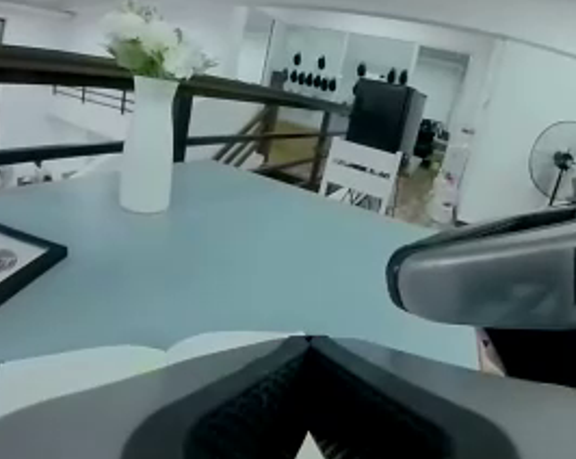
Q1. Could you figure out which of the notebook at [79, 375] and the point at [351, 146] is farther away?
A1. The point at [351, 146]

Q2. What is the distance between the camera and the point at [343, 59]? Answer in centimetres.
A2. 501.5 cm

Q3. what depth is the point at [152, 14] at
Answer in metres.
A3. 0.424 m

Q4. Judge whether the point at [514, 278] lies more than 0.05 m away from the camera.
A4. Yes

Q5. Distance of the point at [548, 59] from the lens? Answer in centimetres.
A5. 247.0 cm

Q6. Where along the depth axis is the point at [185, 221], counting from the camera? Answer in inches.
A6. 22.5 in

